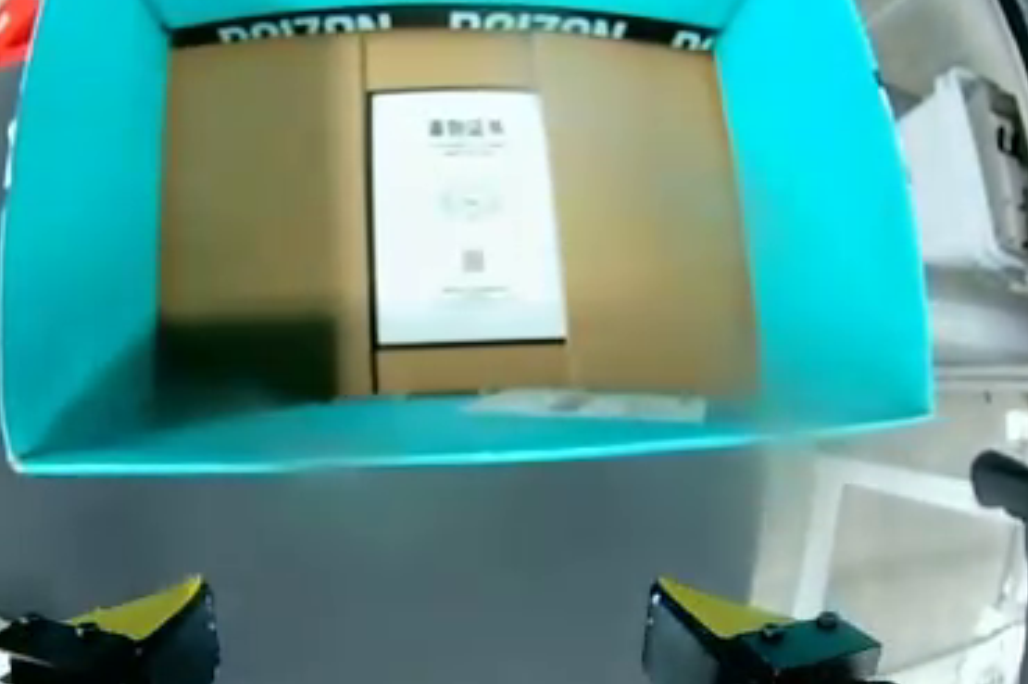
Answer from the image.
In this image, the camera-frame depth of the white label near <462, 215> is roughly 34.7 cm.
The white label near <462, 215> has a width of 11.0 cm.
